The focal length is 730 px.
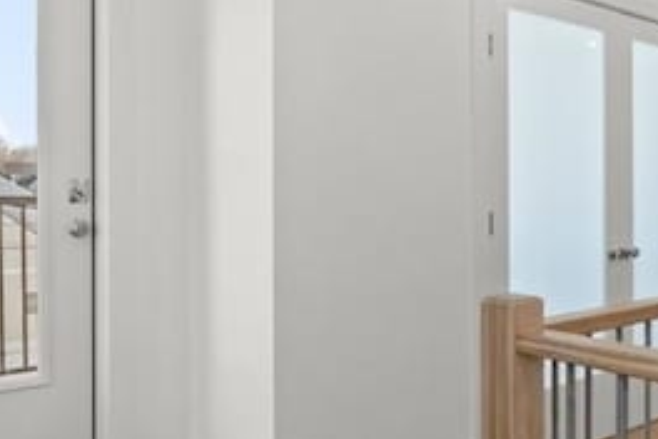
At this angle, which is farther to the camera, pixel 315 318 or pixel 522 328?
pixel 315 318

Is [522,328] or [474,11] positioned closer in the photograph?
[522,328]

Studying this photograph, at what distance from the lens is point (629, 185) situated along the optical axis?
3399mm

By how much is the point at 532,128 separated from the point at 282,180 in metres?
1.23

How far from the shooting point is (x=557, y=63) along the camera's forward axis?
10.3ft

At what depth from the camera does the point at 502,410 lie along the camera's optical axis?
141cm

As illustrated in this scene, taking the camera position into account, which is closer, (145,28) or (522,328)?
(522,328)

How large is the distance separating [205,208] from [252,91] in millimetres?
534

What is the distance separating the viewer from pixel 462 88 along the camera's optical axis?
2787 mm

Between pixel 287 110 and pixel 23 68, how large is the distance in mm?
992

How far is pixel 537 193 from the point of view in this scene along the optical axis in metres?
3.07

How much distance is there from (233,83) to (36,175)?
76cm

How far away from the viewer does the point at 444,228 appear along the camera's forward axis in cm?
275

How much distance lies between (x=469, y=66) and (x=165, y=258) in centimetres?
137

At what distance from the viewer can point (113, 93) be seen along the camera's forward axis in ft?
9.13

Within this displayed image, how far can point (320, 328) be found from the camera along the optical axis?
2.49 m

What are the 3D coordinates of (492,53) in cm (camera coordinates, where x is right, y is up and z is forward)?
(67, 68, 288)

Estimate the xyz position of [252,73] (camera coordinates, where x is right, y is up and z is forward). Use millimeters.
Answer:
(-231, 486, 2499)

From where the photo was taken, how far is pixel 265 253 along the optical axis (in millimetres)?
2435

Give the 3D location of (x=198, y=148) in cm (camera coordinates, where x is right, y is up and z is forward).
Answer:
(-46, 27, 288)

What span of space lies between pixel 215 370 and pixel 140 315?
351mm
